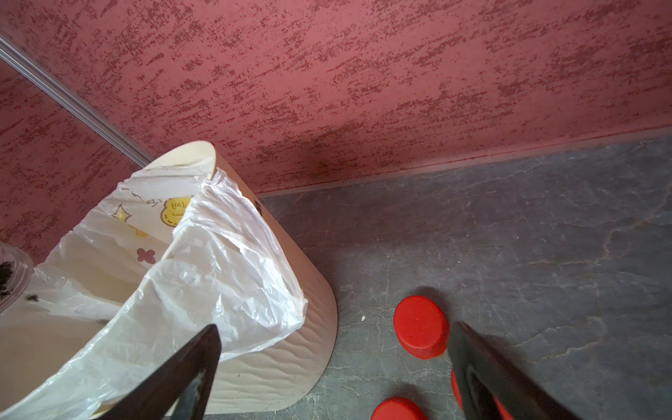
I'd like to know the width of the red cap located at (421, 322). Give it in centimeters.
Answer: Something like 6.5cm.
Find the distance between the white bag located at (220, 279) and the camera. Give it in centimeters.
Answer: Estimated at 17.4cm.
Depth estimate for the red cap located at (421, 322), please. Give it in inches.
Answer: Estimated at 12.1in.
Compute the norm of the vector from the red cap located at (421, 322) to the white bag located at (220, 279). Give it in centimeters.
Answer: 25.6cm
